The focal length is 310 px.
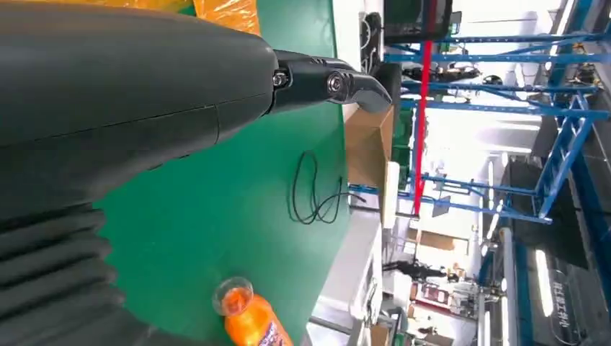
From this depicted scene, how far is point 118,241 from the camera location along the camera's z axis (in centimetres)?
32.6
